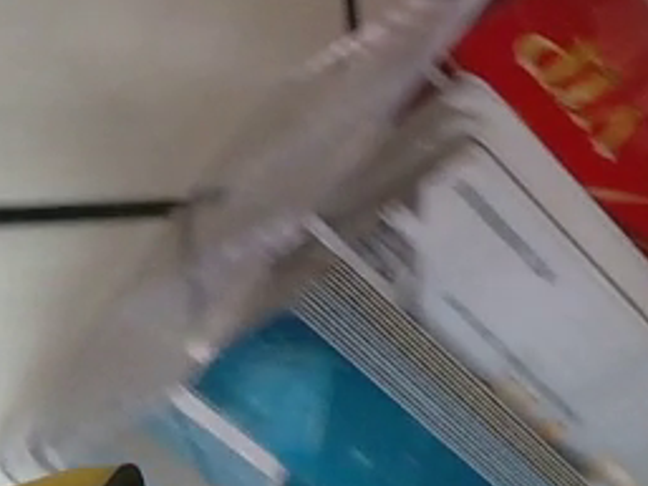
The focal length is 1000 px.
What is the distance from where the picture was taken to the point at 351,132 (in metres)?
0.169

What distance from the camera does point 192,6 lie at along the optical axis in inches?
8.16

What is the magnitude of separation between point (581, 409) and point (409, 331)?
0.139 ft

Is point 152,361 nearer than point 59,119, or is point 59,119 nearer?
point 152,361

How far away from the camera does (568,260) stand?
0.171 meters

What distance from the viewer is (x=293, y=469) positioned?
0.163 m

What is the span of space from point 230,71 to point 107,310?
5.6 cm

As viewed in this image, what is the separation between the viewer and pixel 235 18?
0.698 ft

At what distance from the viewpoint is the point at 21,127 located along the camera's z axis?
0.187 meters

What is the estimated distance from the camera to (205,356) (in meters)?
0.154

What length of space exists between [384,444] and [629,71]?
78 mm

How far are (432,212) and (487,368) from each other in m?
0.031

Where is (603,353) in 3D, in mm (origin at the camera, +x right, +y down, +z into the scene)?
(51, 20, 181)

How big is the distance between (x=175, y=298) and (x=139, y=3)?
0.212ft

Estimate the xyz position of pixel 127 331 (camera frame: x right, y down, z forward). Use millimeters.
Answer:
(-35, 16, 185)

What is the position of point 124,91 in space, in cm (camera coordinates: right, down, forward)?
(-3.9, -3.0, 19.8)

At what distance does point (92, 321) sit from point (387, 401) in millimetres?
61

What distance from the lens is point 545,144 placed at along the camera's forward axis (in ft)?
0.593

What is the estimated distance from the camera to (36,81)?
0.189 meters

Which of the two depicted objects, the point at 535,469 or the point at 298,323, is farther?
the point at 535,469
